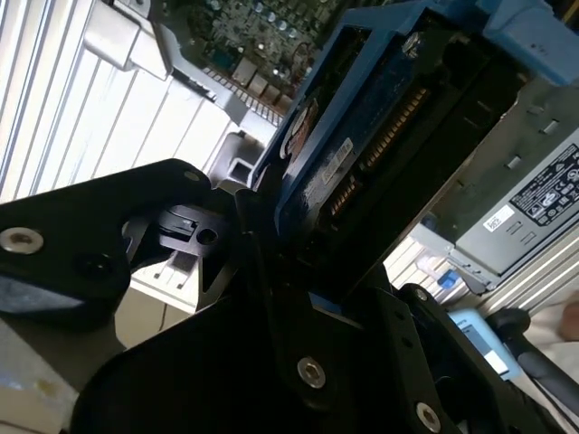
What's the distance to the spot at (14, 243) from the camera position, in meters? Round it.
0.06
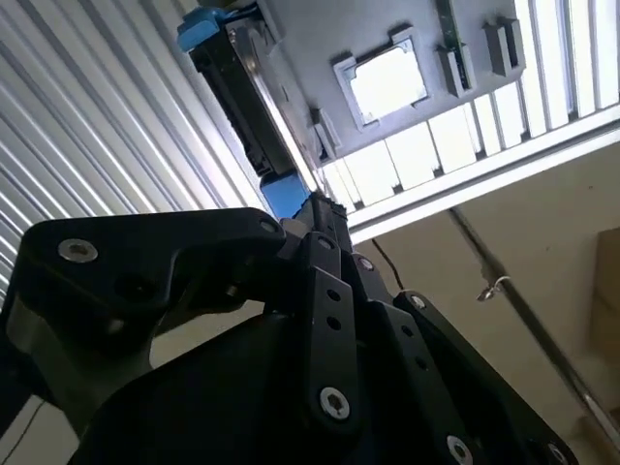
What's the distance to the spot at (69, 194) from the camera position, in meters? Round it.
0.36
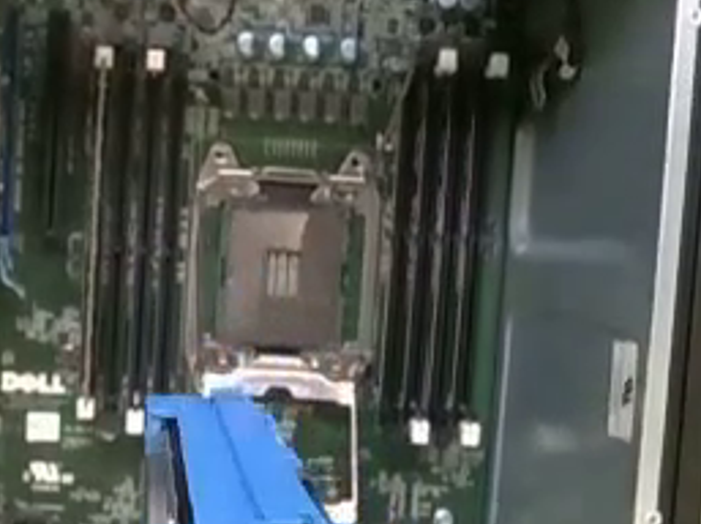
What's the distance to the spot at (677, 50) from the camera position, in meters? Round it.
0.32
